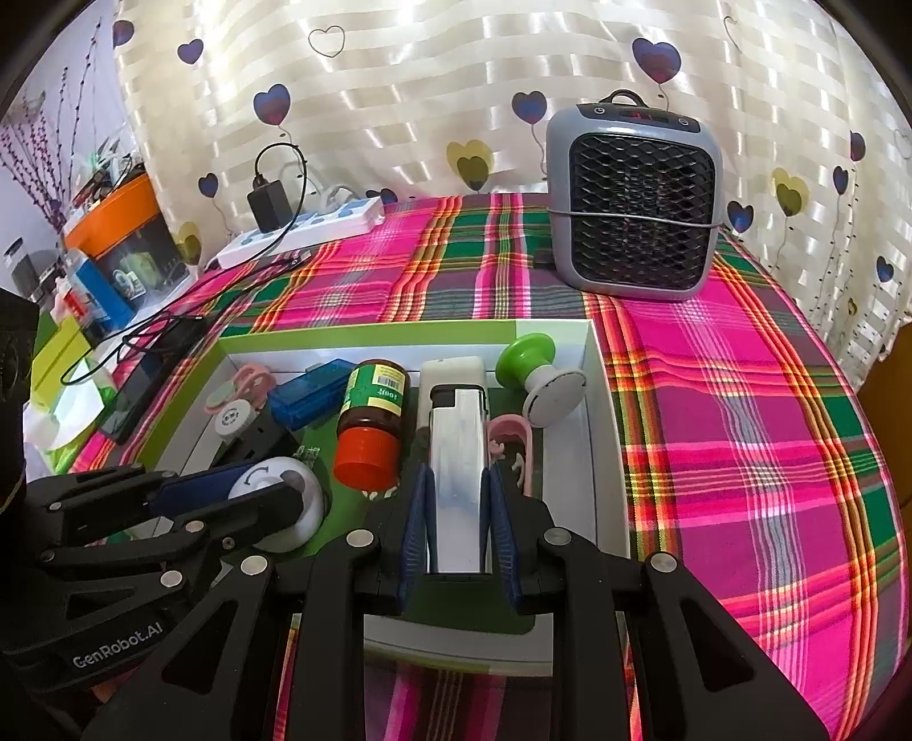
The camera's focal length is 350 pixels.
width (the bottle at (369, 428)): 28 millimetres
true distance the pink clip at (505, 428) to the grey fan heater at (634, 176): 161 millimetres
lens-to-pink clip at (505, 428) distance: 145 millimetres
